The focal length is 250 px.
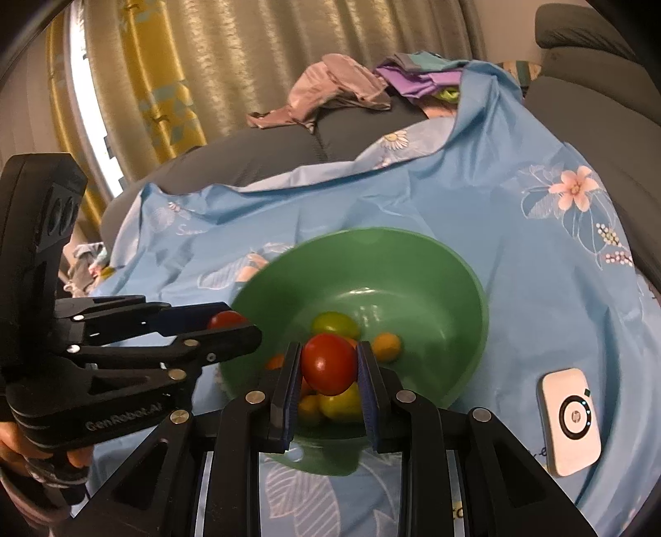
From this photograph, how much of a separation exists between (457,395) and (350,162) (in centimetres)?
50.0

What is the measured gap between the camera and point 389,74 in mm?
470

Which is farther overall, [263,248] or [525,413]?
[263,248]

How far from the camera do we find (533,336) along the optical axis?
0.194m

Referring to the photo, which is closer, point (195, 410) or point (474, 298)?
point (474, 298)

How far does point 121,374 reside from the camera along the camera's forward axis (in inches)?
2.64

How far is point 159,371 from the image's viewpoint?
0.078 meters

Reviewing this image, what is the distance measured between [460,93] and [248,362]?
612mm

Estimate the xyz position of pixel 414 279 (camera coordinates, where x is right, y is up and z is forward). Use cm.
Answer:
(8.4, 0.4, 24.3)

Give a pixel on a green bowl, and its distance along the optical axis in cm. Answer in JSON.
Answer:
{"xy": [393, 264], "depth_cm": 25.3}

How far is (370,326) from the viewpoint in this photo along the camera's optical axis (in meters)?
0.252

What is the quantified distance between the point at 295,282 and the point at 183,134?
1.011 meters

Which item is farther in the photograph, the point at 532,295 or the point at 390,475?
the point at 532,295

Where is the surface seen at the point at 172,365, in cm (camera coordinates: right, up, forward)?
(-6.7, -3.5, 8.9)

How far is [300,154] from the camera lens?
0.552 m

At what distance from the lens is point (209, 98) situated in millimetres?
742

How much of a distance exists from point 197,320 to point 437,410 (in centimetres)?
14.6

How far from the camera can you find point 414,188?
0.438 metres
